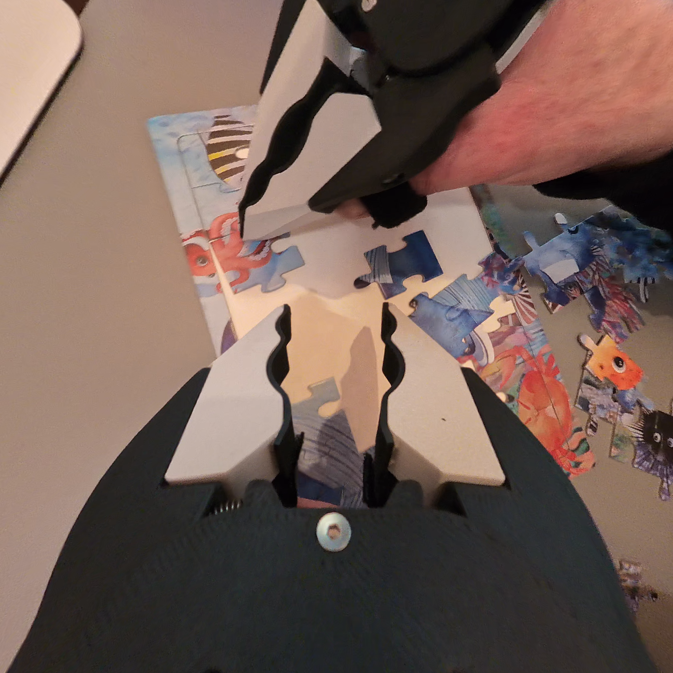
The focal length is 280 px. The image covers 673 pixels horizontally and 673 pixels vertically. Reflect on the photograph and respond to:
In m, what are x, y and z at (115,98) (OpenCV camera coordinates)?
(-0.134, -0.144, 0.171)

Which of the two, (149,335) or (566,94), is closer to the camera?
(566,94)

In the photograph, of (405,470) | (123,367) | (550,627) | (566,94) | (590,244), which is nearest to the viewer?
(550,627)

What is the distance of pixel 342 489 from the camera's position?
16.5 cm

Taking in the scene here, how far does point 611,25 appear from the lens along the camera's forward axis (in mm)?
90

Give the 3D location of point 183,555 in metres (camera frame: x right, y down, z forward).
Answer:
(-0.025, 0.036, 0.046)

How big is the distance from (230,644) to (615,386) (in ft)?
0.914

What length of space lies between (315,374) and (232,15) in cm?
24.9

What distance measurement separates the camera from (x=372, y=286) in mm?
185

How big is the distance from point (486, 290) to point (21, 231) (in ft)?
0.924

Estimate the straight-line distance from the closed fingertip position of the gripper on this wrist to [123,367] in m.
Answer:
0.120

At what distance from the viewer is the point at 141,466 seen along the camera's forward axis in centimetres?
6.4

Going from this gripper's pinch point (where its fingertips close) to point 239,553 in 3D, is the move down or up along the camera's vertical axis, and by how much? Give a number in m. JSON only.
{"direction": "down", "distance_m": 0.051}

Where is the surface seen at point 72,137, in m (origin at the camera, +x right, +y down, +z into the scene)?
(-0.153, -0.116, 0.164)

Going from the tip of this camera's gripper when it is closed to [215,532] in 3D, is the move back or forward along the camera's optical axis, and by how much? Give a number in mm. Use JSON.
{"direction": "back", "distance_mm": 103}

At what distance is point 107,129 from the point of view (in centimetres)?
16.8

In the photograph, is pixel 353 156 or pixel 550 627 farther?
pixel 353 156

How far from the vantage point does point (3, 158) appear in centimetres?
15.3

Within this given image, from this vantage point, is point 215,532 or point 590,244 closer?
point 215,532

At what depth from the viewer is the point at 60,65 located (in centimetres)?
16.5

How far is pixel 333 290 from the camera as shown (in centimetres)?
18.0

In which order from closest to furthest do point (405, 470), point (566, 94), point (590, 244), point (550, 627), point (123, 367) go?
1. point (550, 627)
2. point (405, 470)
3. point (566, 94)
4. point (123, 367)
5. point (590, 244)

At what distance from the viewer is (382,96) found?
0.091 meters

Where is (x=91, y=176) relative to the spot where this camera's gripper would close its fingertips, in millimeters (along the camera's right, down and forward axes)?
(-142, -77, 12)

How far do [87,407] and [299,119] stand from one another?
0.578 feet

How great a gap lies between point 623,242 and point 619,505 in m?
0.198

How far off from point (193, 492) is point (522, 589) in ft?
0.199
